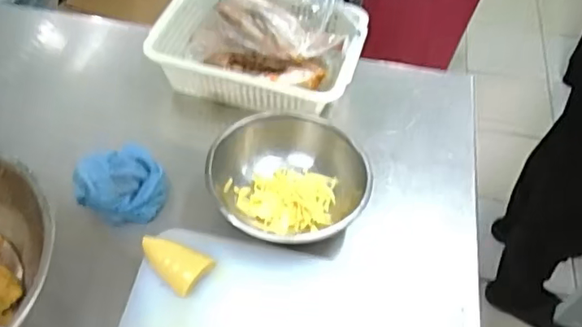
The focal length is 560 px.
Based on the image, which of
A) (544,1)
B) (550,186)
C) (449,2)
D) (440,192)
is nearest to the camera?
(440,192)

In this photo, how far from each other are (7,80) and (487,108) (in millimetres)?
1761

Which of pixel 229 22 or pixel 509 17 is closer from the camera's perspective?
pixel 229 22

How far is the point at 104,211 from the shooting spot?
737mm

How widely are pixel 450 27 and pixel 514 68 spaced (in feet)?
1.309

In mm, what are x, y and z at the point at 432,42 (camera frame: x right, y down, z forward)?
(450, -385, 1838)

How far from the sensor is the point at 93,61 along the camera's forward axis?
246.3 centimetres

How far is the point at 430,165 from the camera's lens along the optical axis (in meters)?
0.826

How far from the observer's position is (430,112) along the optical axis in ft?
2.953

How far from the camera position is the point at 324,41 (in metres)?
0.897

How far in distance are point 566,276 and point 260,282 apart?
0.947m

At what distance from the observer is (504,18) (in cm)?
208.1

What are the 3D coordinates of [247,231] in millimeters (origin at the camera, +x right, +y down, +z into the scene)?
(-57, 88, 716)

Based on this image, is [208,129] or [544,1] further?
[544,1]

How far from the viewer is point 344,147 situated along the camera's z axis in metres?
0.752

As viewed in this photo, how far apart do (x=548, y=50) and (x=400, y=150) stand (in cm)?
156.8

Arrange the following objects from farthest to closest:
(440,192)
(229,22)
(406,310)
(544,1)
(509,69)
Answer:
(544,1) > (509,69) > (229,22) > (440,192) > (406,310)

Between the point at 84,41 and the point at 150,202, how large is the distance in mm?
1962

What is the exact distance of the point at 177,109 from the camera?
3.000 ft

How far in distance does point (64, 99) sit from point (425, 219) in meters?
2.050

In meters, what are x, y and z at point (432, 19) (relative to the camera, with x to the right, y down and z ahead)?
(0.437, -0.450, 1.799)

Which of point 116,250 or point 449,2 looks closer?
point 116,250

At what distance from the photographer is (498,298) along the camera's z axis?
157.7cm
